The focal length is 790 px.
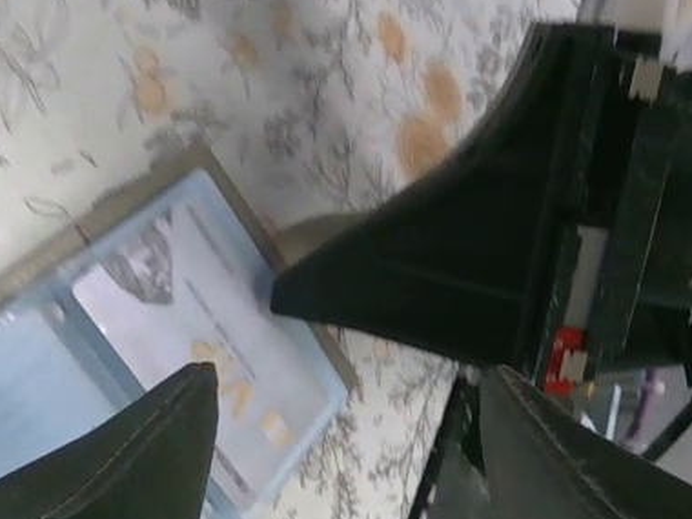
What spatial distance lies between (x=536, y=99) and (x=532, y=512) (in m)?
0.132

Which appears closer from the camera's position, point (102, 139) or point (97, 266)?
point (97, 266)

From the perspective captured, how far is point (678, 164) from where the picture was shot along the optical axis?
0.676ft

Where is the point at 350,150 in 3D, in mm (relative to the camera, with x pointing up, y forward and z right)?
(44, 322, 2)

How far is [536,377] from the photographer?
0.220 m

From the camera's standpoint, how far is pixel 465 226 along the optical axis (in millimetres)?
230

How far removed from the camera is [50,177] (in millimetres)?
225

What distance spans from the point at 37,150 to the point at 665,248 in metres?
0.177

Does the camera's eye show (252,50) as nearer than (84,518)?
No

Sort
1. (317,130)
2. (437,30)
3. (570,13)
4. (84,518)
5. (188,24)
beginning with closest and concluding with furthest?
(84,518)
(188,24)
(317,130)
(437,30)
(570,13)

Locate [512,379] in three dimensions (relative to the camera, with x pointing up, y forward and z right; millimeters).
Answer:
(-20, 130, 28)

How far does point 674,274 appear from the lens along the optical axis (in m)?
0.215

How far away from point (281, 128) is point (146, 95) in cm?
5.7

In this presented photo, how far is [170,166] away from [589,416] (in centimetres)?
27.8

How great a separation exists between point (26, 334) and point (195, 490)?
9.1cm

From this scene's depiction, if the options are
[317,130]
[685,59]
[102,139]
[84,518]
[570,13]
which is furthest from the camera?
[685,59]

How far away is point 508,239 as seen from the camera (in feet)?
0.743

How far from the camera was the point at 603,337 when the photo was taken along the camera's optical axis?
21.2 cm

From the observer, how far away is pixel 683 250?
0.692 feet

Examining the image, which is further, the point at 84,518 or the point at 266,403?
the point at 266,403

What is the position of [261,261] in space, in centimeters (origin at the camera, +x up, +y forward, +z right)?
(-0.1, 26.1, -2.8)

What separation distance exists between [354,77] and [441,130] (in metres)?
0.059

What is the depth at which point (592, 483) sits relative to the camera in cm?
8.7
